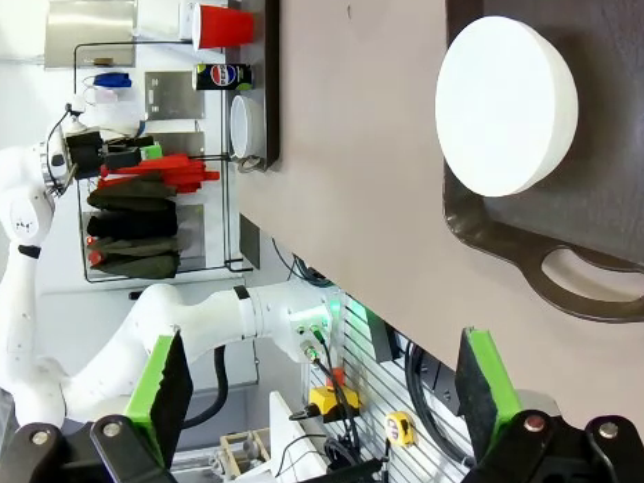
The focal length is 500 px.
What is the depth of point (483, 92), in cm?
30.1
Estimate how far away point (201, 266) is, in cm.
447.1
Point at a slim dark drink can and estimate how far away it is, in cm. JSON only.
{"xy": [207, 78], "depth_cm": 93.0}
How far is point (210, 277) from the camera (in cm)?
450.0
